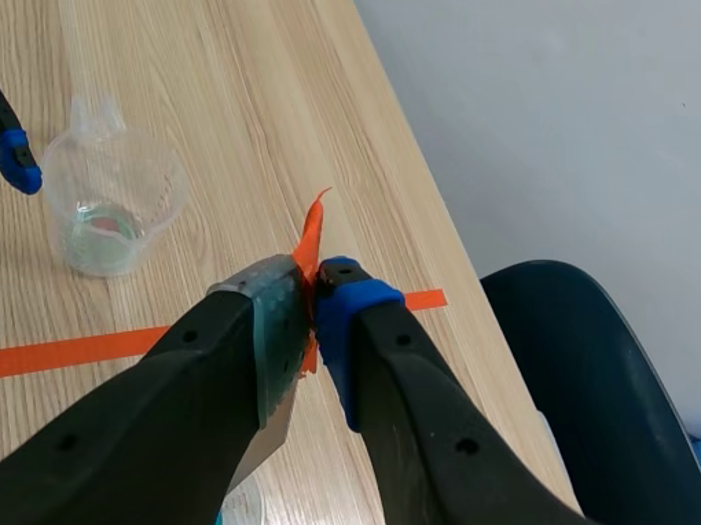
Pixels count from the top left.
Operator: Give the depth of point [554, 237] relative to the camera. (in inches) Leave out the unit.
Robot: 47
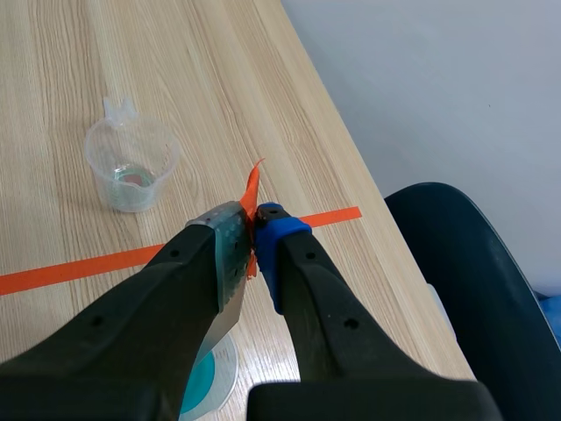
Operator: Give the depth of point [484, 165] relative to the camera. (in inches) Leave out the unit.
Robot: 43
